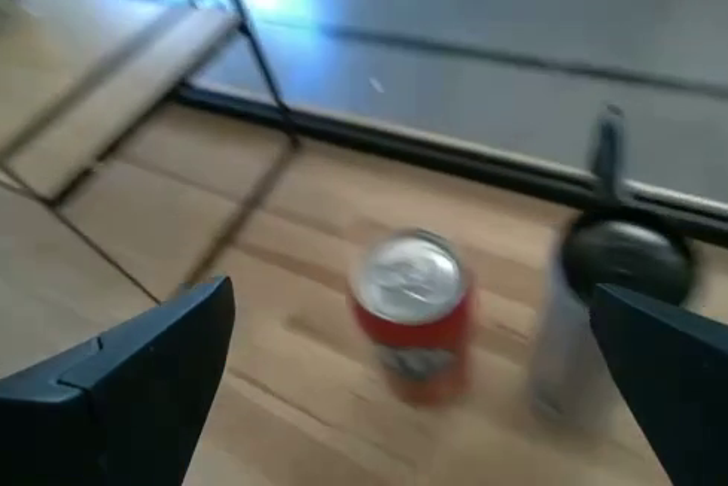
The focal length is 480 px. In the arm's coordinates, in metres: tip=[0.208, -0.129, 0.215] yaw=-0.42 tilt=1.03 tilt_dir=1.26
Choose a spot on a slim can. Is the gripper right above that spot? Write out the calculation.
Slim can: at (417, 315)
Where the gripper would land: (466, 480)
Error right in the image ~ -0.012 m
Error up in the image ~ 0.051 m
Image right, in the arm's axes = (cos(yaw), sin(yaw)) = (cos(-0.42), sin(-0.42)) = (0.913, -0.408)
Image up, in the arm's axes = (-sin(yaw), cos(yaw)) = (0.408, 0.913)
Move = error right * image right + error up * image up = -0.012 * (0.913, -0.408) + 0.051 * (0.408, 0.913) = (0.010, 0.051) m
Target = tip + move = (0.208, -0.129) + (0.010, 0.051) = (0.218, -0.078) m
Length of the move = sqrt(0.010**2 + 0.051**2) = 0.052 m
Lined up (within 0.02 m)? 0.052 >= 0.02, so no
